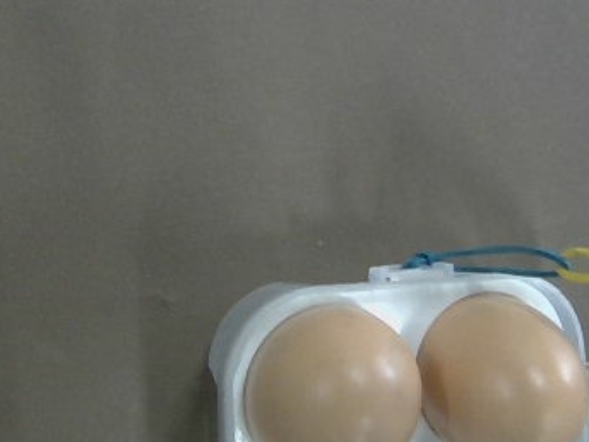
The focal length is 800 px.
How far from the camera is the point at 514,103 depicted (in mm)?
260

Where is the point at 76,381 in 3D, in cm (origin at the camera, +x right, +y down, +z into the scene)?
(-5.8, 4.3, 22.3)

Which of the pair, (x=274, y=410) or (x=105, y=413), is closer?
(x=274, y=410)

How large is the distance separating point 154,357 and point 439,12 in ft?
0.45

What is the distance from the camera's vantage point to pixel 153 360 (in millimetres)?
229

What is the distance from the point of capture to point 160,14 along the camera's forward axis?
0.745 ft

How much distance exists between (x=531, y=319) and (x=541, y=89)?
0.09 metres

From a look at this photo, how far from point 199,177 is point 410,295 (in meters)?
0.07

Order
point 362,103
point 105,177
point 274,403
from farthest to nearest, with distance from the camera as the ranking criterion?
point 362,103, point 105,177, point 274,403

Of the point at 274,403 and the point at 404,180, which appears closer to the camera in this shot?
the point at 274,403

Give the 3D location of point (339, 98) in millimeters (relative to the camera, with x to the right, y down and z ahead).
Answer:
(14, -38, 242)

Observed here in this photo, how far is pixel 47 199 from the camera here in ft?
0.72

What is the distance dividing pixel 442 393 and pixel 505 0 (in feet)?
0.43

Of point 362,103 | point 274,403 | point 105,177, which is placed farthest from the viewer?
point 362,103

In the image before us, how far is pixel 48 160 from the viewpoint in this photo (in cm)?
22.0

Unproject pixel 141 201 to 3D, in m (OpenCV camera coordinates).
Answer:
(-0.042, -0.006, 0.227)

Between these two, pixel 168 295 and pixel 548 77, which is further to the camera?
pixel 548 77

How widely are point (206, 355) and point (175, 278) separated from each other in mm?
24

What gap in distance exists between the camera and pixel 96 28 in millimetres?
223

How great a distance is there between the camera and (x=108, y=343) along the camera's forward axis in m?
0.23

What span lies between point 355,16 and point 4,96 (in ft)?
0.34

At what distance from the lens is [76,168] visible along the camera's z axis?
222mm

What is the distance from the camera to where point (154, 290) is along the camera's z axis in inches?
8.99
